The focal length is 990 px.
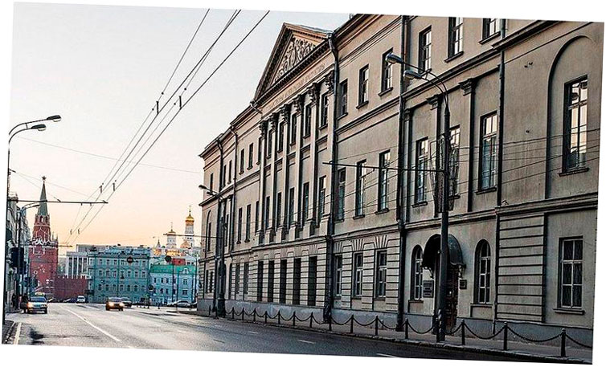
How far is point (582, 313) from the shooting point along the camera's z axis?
26531 millimetres

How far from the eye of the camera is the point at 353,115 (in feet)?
154

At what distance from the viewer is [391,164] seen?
1650 inches

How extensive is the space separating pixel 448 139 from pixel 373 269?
12628 millimetres

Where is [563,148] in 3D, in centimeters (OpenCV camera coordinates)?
(740, -98, 2814)

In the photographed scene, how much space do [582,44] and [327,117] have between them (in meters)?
24.5

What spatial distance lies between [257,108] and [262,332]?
30087 mm

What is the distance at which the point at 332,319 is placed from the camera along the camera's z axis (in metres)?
47.9

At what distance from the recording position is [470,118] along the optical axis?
34.1 m

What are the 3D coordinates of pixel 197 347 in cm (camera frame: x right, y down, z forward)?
(-290, 449, 2720)

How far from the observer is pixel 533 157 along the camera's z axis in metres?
29.5

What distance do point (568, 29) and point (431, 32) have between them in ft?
35.3

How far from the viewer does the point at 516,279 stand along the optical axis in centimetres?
3019

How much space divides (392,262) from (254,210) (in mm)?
26891

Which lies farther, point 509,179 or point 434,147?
point 434,147

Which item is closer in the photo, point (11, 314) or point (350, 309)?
point (350, 309)

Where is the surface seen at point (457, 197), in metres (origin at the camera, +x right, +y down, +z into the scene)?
(5.46, 0.51, 35.00)

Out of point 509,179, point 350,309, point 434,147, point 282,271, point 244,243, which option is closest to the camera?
point 509,179

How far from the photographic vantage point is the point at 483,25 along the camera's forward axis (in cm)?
3347

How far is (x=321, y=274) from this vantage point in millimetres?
49875

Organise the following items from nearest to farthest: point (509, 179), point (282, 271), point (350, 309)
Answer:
1. point (509, 179)
2. point (350, 309)
3. point (282, 271)

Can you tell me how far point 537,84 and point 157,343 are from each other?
13515mm

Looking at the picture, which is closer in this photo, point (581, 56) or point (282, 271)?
point (581, 56)
